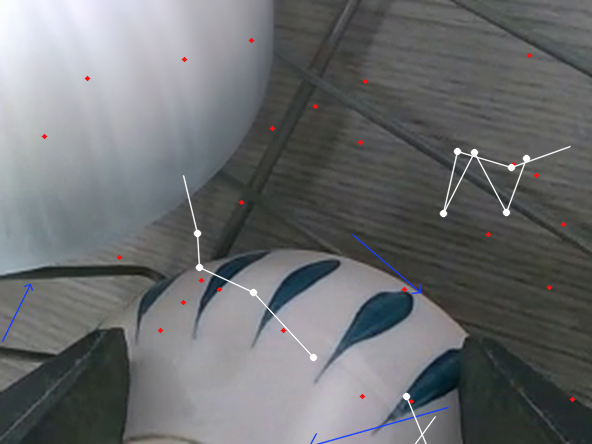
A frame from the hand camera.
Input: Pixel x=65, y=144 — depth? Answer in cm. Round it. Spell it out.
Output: Fourteen centimetres
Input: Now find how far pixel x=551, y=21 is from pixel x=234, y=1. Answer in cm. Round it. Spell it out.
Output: Eight centimetres
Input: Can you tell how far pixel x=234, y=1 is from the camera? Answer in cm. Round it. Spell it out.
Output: Fifteen centimetres
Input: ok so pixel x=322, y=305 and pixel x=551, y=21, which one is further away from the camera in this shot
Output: Pixel x=551, y=21
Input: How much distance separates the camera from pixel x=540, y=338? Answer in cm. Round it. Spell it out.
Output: Nineteen centimetres
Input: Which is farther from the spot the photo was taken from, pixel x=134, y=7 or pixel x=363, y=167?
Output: Pixel x=363, y=167
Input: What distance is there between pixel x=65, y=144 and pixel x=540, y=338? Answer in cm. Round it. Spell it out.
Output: Eleven centimetres
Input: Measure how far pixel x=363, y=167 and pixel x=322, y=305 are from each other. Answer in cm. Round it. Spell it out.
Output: Seven centimetres
